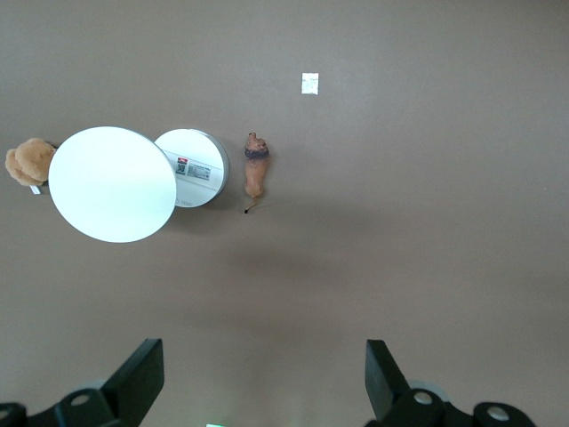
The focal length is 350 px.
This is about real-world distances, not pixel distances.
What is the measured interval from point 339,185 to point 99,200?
0.34m

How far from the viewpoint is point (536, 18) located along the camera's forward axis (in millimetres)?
478

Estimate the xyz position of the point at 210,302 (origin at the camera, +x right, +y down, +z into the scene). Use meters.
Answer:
(-0.135, 0.148, 0.601)

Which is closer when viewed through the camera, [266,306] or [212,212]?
[212,212]

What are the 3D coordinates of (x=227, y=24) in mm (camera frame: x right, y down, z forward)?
(-87, -278, 494)

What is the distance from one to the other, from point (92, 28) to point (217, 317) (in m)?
0.49

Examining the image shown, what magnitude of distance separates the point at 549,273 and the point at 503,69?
0.34 metres

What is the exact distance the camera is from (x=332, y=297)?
591mm

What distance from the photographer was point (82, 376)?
64.9 centimetres

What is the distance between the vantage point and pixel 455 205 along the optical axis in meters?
0.55

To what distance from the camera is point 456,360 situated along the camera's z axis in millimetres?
612

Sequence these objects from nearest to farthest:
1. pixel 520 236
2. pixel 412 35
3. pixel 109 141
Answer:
pixel 109 141 → pixel 412 35 → pixel 520 236

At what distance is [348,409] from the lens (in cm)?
64.6

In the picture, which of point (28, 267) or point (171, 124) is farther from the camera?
point (28, 267)

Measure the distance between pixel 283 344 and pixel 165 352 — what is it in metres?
0.22

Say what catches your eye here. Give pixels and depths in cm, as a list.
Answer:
- label (197, 170): 52.0 cm

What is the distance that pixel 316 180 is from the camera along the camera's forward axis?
545 millimetres

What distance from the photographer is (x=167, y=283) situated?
59.6 centimetres
